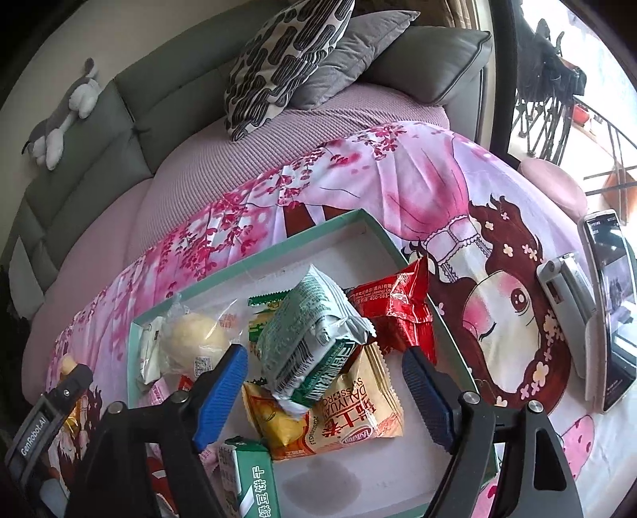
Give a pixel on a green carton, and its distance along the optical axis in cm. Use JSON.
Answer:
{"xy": [251, 478], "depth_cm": 11.1}

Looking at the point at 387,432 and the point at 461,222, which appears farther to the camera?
the point at 461,222

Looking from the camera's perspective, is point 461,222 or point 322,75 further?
point 322,75

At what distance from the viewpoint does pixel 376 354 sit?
0.133 m

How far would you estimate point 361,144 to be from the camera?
1.010ft

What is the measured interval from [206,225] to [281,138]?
0.699 ft

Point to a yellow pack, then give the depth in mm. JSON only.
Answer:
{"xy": [271, 422], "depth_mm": 126}

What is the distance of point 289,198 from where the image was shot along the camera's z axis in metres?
0.292

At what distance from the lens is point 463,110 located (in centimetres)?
40.9

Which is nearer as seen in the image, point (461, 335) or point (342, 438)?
point (342, 438)

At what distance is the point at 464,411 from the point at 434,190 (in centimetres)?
23.2

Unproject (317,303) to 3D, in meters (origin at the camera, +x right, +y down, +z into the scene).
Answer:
(-0.003, 0.012, 0.128)

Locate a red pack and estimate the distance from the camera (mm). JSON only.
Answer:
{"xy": [398, 311], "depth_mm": 131}

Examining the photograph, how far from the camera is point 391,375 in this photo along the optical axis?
157 millimetres

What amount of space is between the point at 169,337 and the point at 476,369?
0.793 feet

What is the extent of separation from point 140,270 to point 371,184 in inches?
14.57

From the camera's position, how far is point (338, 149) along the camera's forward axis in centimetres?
31.9

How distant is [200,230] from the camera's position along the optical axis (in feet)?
1.025

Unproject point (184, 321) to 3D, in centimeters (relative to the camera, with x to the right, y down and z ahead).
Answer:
(-11.6, 3.4, 18.1)

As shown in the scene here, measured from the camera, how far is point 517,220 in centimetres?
18.7

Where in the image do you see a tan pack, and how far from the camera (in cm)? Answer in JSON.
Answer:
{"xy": [358, 414], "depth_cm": 11.7}

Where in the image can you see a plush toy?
(64, 116)

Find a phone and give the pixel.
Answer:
[611, 307]
